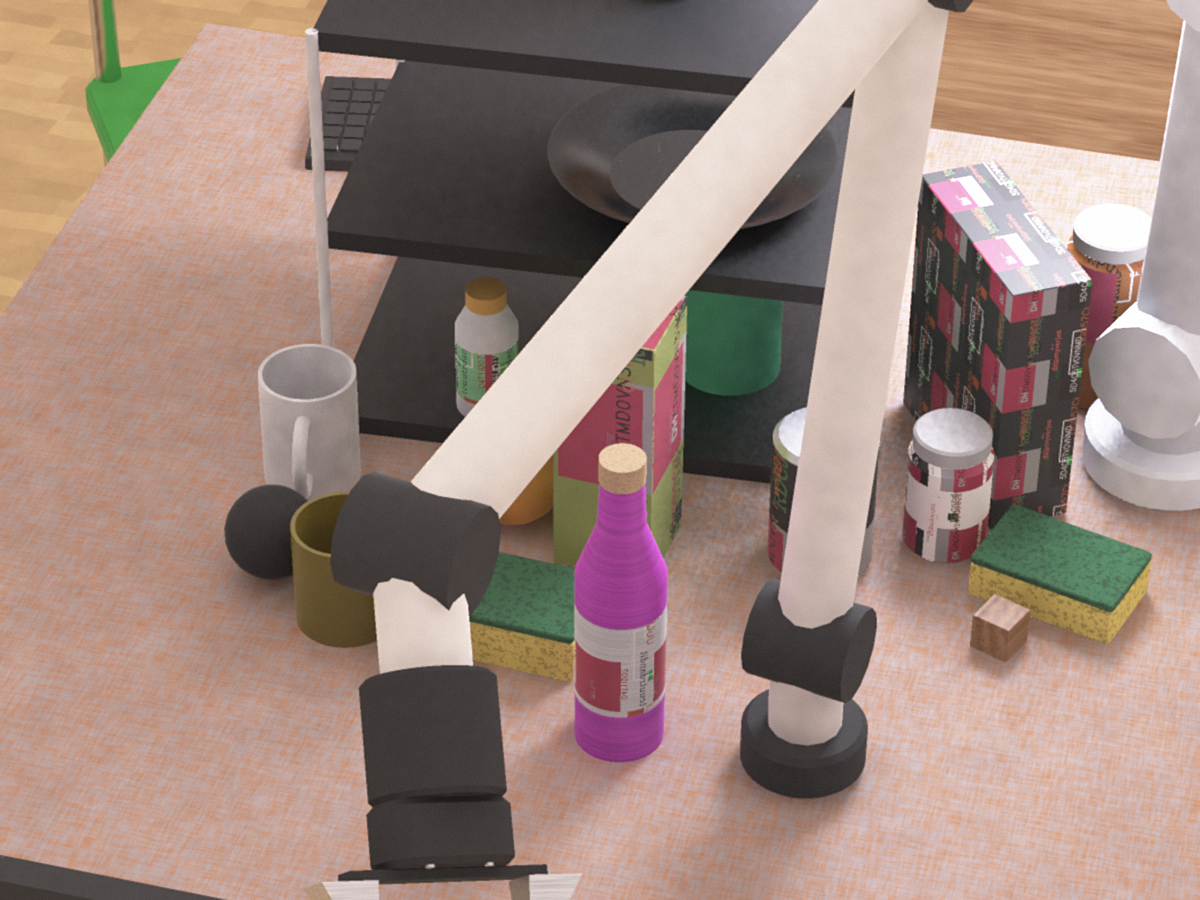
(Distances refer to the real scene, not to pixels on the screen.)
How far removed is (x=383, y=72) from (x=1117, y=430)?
2.589 ft

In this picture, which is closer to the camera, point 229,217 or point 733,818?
point 733,818

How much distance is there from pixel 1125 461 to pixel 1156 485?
28 mm

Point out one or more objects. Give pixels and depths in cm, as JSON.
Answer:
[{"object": "jar", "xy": [948, 485], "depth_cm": 239.8}]

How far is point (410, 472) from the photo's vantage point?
2.528 metres

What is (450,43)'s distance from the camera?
2349 millimetres

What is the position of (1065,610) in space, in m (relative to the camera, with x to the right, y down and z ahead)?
(0.321, 0.111, 2.380)

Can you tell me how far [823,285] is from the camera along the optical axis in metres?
2.409

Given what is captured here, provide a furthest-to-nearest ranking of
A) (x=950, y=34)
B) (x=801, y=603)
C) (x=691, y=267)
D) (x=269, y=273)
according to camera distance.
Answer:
(x=950, y=34), (x=269, y=273), (x=801, y=603), (x=691, y=267)

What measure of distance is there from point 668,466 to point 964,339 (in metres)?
0.235

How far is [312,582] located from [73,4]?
2.553 m

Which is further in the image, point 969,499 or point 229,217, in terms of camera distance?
point 229,217

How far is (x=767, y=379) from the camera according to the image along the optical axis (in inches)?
101.79

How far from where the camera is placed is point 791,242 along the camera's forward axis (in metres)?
2.451

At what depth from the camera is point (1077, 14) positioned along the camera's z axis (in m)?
4.307

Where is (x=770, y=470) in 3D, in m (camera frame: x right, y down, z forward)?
(0.124, 0.015, 2.513)

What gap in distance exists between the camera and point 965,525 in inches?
95.36

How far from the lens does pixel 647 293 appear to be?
1.886 m
